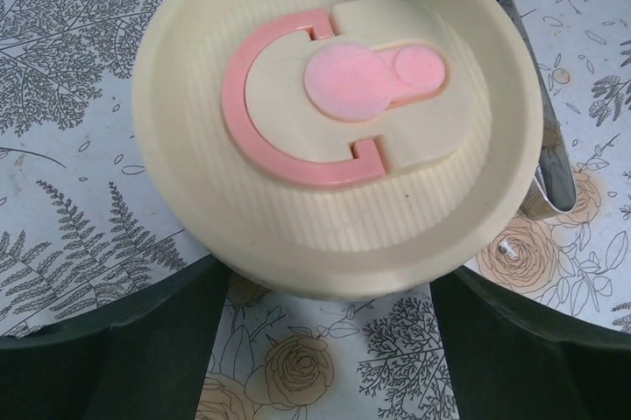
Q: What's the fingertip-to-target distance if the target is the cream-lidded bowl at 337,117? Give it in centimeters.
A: 6.6cm
